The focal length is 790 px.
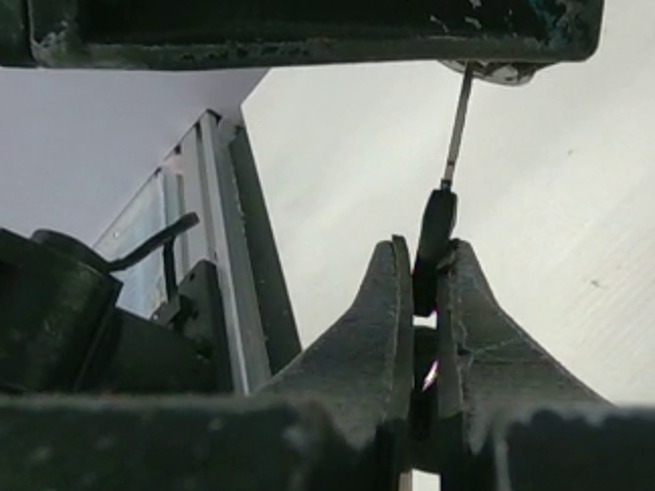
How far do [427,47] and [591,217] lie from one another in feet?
0.702

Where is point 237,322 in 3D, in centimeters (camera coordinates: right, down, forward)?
(-5.2, 4.5, 49.3)

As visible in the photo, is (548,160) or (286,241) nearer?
(548,160)

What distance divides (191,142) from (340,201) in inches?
11.41

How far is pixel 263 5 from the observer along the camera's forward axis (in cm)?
10.6

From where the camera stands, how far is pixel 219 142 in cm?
68.0

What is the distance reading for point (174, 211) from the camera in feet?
2.196

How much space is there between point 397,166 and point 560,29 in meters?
0.320

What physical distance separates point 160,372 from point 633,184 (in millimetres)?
276

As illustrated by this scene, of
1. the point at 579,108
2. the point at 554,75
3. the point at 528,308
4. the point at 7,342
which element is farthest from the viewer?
the point at 7,342

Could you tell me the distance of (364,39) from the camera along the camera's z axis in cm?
11.0

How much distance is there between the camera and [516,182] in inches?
13.81

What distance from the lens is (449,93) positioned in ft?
1.401

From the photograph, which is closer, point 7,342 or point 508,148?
point 508,148

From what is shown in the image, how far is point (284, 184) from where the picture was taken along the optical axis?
53.6 centimetres

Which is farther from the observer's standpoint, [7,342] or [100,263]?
[100,263]

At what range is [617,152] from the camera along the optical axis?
0.309 meters

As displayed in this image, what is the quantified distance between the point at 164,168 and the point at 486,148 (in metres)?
0.423

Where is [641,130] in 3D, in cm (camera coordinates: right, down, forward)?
(12.7, -4.6, 30.3)

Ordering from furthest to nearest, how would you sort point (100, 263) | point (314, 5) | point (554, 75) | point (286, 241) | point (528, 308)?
point (286, 241) > point (100, 263) > point (554, 75) > point (528, 308) > point (314, 5)

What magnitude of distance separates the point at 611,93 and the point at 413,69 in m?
0.166

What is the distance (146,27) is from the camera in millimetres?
103

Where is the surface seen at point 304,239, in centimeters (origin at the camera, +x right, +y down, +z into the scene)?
(-1.3, -0.4, 48.2)
